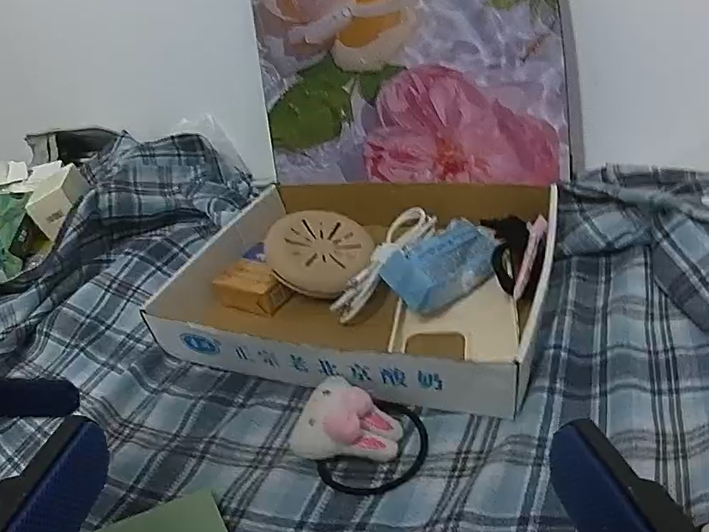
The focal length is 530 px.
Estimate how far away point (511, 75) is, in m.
0.374
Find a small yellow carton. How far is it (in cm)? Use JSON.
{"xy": [252, 288], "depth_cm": 36.0}
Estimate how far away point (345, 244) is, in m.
0.375
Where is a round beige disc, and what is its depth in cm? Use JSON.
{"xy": [321, 239], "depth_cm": 37.7}
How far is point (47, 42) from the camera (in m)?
0.670
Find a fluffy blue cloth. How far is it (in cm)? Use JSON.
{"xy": [444, 258], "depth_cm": 30.6}
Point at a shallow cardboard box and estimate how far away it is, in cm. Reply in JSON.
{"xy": [354, 361], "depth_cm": 25.8}
